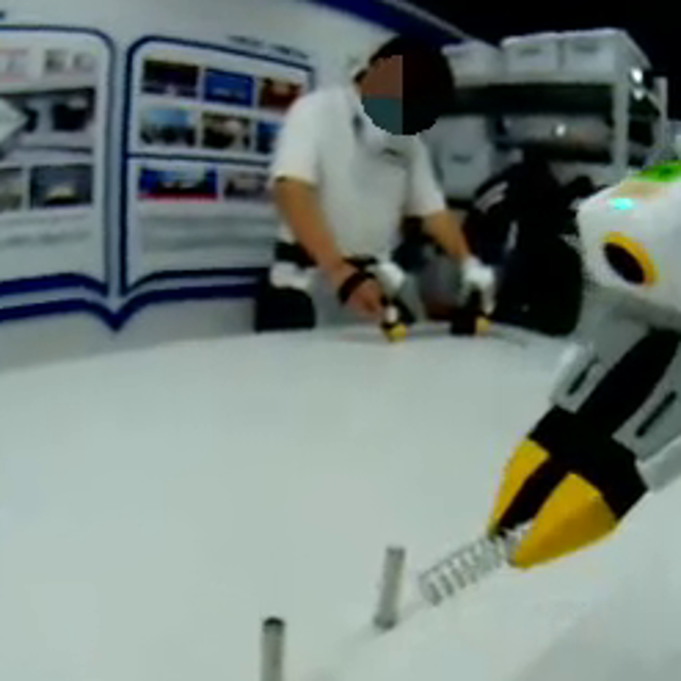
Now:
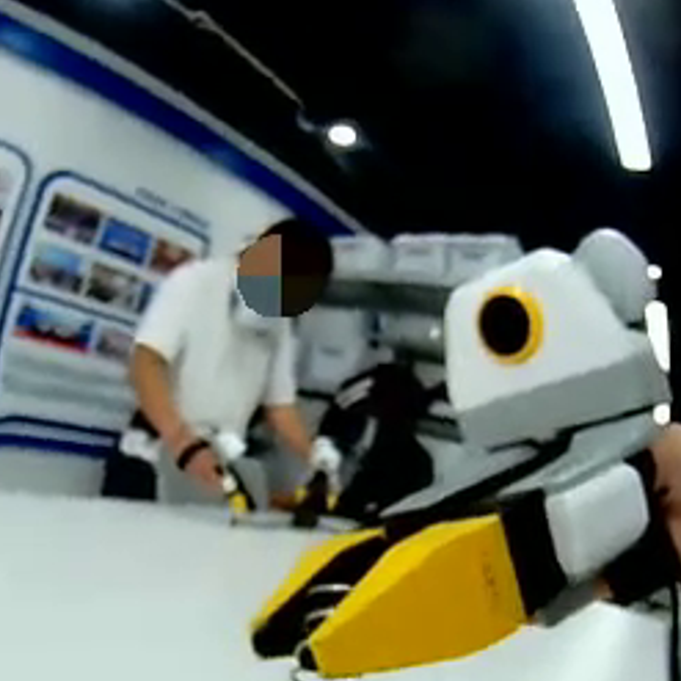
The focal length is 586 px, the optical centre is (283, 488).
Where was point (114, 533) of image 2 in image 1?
[284, 369]
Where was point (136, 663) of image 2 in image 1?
[328, 477]
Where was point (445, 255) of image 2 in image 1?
[557, 51]
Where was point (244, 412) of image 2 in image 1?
[391, 230]
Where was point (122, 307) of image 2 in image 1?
[241, 148]
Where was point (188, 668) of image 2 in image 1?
[377, 476]
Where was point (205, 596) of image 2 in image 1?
[381, 410]
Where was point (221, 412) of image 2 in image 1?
[370, 234]
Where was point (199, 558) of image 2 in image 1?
[369, 375]
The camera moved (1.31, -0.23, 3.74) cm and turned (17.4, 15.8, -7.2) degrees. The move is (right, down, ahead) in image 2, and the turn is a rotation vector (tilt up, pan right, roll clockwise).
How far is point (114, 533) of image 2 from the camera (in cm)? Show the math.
Match in image 1: (284, 369)
Lens distortion: small
Corrected for the turn = (284, 369) rotated by (-17.4, -15.8, 7.2) degrees = (123, 539)
Parallax in x = 123 - 114 = 9 px, too small to triangulate
Depth ≈ 100.2 cm
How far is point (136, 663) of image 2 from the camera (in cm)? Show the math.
Match in image 1: (328, 477)
Lens distortion: too large to triangulate
Depth ≈ 52.4 cm
